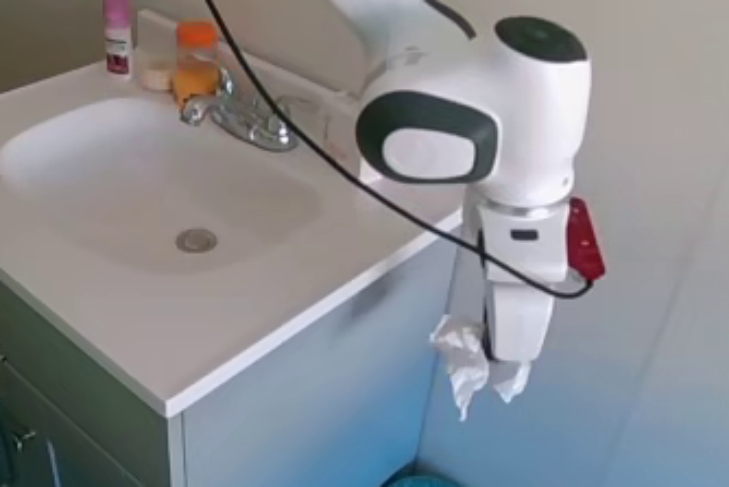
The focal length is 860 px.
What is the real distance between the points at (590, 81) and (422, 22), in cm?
15.1
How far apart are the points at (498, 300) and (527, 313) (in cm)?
2.5
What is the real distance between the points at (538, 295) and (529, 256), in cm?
3.4
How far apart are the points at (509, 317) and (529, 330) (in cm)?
2.0
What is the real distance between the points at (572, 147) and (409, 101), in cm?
13.3
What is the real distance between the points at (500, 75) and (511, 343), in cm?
21.9
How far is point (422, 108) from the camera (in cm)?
62.9
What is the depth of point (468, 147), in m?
0.633
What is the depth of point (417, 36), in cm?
69.8
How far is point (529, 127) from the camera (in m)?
0.634
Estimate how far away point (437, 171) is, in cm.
65.0
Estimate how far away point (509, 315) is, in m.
0.682
